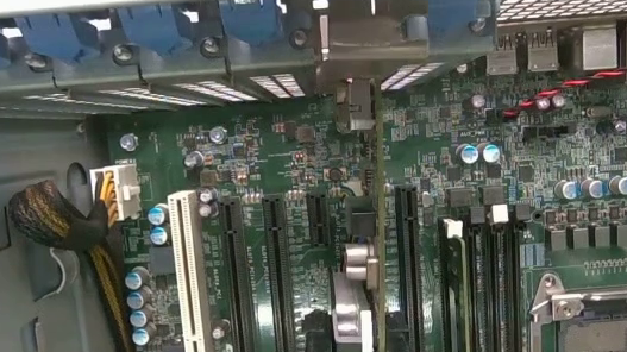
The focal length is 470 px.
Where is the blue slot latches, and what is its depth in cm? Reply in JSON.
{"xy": [155, 26], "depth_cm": 9.5}
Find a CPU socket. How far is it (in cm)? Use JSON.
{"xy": [600, 337], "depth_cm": 22.6}
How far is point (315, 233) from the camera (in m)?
0.216
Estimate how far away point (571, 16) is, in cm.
17.8
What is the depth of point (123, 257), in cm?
22.1
